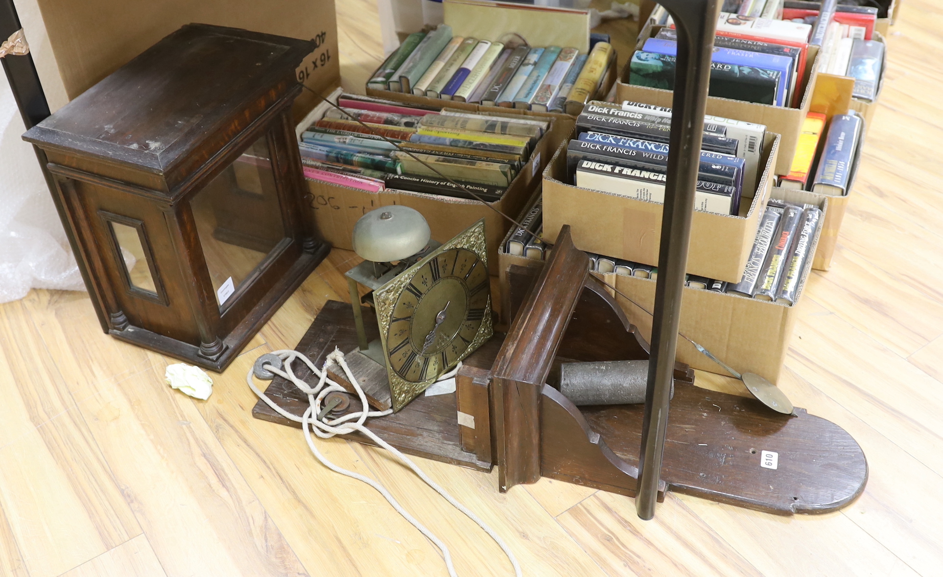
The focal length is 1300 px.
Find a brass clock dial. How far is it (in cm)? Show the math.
Location: (435, 315)
Edge pixels: (393, 407), (482, 222)
Span in pixels = sqrt((482 - 393)^2 + (407 - 222)^2) = 205 px
True span: about 26.1 cm
Depth = focal length * true span / span in pixels = 1300 * 26.1 / 205 = 165.5 cm
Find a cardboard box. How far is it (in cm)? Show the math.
Location: (713, 313)
Edge pixels: (501, 290), (795, 319)
Span in pixels = sqrt((795 - 501)^2 + (319 - 290)^2) = 295 px
True span: about 38.2 cm
Depth = focal length * true span / span in pixels = 1300 * 38.2 / 295 = 168.3 cm
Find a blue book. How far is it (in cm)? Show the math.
Location: (664, 151)
Edge pixels: (581, 134), (741, 173)
Span in pixels = sqrt((741 - 581)^2 + (173 - 134)^2) = 165 px
True span: about 21.0 cm
Depth = focal length * true span / span in pixels = 1300 * 21.0 / 165 = 165.5 cm
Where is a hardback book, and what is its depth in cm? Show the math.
Location: (646, 161)
Edge pixels: (567, 148), (740, 176)
Span in pixels = sqrt((740 - 567)^2 + (176 - 148)^2) = 175 px
True span: about 22.2 cm
Depth = focal length * true span / span in pixels = 1300 * 22.2 / 175 = 164.9 cm
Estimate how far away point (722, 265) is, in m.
1.631
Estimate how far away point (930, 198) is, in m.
2.022
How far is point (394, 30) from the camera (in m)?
2.345
